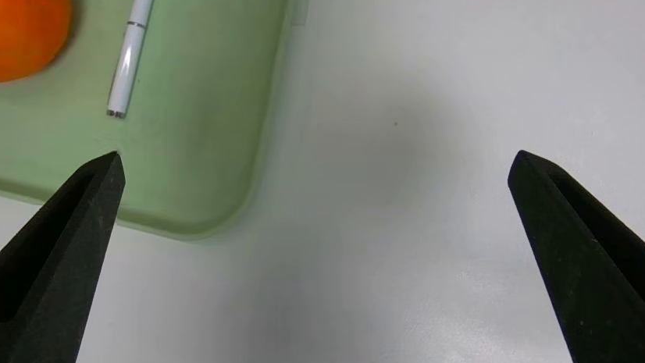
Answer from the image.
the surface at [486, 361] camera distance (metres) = 0.227
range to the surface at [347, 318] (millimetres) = 235
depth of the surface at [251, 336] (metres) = 0.240
